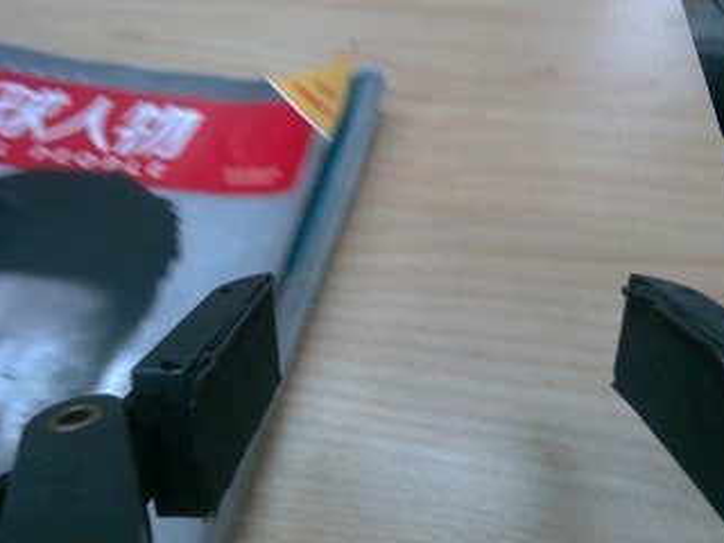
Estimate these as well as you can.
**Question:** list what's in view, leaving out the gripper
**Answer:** magazine, light wood-grain tabletop

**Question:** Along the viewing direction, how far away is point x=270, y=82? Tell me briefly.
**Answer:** Roughly 212 millimeters.

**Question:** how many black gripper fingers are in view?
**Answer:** Two black gripper fingers are in view, one on each side.

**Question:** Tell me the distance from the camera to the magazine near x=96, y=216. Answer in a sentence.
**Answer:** It's 177 millimeters away.

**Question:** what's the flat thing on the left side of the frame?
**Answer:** It's a magazine with a red title banner and white Chinese characters.

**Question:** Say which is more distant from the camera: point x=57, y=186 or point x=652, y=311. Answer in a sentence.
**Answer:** That's point x=57, y=186.

